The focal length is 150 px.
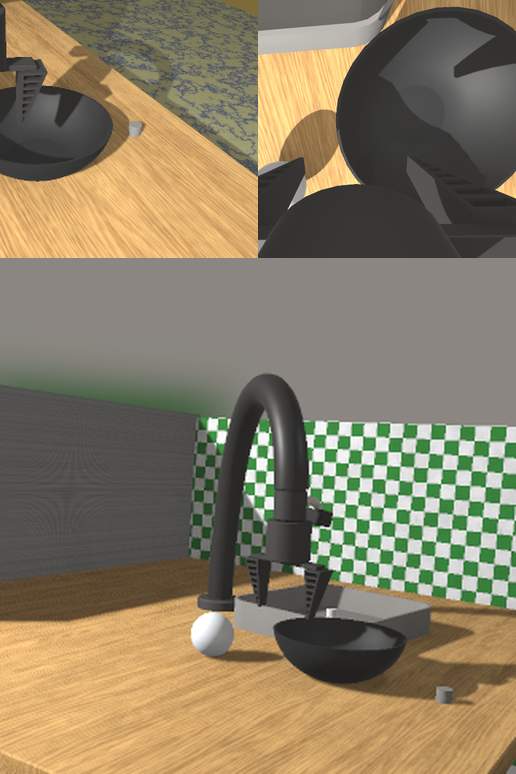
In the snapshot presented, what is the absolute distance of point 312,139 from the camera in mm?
198

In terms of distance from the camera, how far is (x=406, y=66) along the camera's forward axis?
0.632ft

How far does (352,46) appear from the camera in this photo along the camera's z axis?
185 mm

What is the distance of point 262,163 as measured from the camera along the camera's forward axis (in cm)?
18.9

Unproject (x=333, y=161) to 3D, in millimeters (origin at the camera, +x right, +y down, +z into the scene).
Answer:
(-78, 48, 210)

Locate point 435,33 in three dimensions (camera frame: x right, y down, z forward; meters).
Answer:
(0.044, -0.093, 0.167)

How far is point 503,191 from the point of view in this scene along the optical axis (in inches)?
10.66

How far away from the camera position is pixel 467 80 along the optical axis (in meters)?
0.21

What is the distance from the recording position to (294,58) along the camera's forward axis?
175mm

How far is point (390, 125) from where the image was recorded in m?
0.21

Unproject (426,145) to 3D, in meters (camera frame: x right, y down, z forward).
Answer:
(0.050, 0.024, 0.227)

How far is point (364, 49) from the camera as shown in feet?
0.44

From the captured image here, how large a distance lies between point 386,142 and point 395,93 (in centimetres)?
6.6
